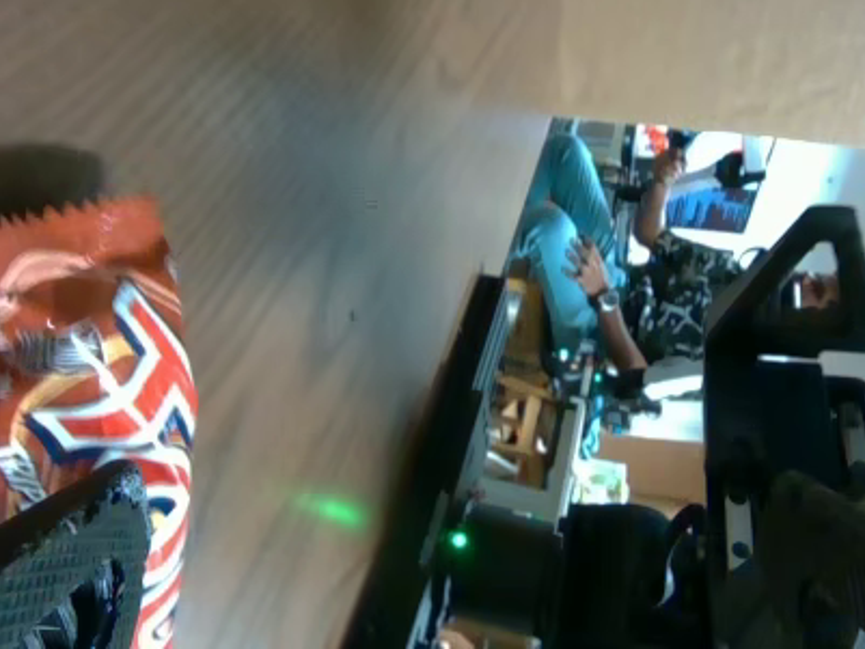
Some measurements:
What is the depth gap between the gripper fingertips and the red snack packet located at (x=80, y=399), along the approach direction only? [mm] 19 mm
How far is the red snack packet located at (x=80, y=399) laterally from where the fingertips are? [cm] left 6.0 cm
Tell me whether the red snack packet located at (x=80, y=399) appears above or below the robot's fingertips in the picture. above
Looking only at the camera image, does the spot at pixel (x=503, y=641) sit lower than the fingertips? yes
